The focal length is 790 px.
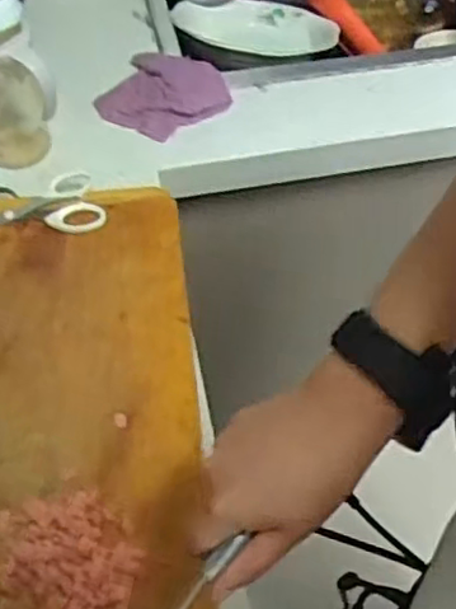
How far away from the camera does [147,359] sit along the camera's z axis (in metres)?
0.615

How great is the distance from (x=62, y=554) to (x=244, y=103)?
0.474 meters

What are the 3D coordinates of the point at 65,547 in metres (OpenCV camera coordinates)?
(-0.104, 0.155, 0.528)

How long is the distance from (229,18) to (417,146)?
1.045 feet

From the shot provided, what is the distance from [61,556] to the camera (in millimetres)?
525

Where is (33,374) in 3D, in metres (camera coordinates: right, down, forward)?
(-0.145, 0.051, 0.604)

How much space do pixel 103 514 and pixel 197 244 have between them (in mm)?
505

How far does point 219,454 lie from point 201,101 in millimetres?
456

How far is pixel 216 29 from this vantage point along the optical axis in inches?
37.16

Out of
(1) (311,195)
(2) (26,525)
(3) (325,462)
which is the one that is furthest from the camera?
(1) (311,195)

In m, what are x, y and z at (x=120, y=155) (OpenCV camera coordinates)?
(-0.104, -0.144, 0.757)

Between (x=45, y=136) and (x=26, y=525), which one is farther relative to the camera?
(x=45, y=136)

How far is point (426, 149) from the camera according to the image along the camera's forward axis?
32.52 inches

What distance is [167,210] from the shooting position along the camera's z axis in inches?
27.43

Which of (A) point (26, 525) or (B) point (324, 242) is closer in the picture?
(A) point (26, 525)

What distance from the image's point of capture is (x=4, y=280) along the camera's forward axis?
0.656 metres

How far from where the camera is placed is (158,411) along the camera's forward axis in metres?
0.595

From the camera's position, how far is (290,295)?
42.63 inches

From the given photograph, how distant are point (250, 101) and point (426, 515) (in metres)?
0.641

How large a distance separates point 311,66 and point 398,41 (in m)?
0.317

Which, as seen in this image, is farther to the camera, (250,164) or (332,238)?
(332,238)

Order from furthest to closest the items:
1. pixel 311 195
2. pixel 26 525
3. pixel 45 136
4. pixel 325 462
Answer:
pixel 311 195 → pixel 45 136 → pixel 26 525 → pixel 325 462

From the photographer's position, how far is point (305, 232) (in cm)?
100.1
